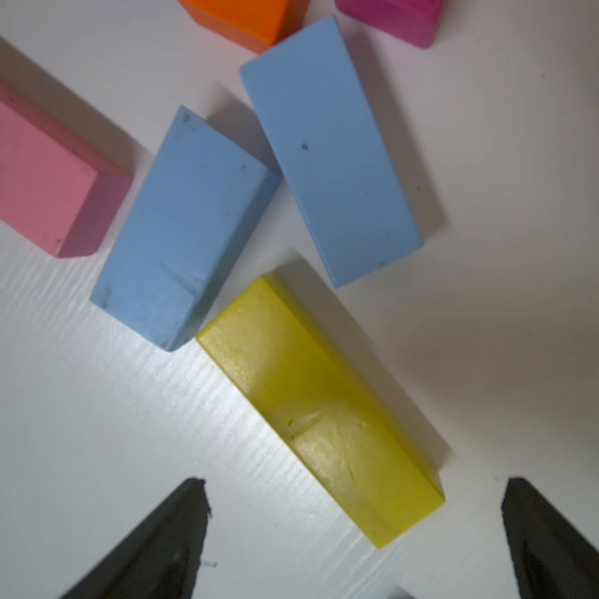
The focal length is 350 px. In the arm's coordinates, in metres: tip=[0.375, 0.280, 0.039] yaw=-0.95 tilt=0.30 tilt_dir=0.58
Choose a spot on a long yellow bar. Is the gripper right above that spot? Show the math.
Long yellow bar: at (321, 414)
Spot straight below the gripper: (349, 464)
Gap right in the picture: about -0.009 m
Gap up in the picture: about 0.016 m
Picture right, in the arm's axes = (cos(yaw), sin(yaw)) = (cos(-0.95), sin(-0.95)) = (0.582, -0.813)
Picture up, in the arm's axes = (-sin(yaw), cos(yaw)) = (0.813, 0.582)
Move = gap right * picture right + gap up * picture up = -0.009 * (0.582, -0.813) + 0.016 * (0.813, 0.582) = (0.008, 0.017) m
Goal = tip + move = (0.375, 0.280) + (0.008, 0.017) = (0.383, 0.297) m
Distance to move = sqrt(0.008^2 + 0.017^2) = 0.019 m
Lined up (within 0.02 m)? 0.019 < 0.02, so yes
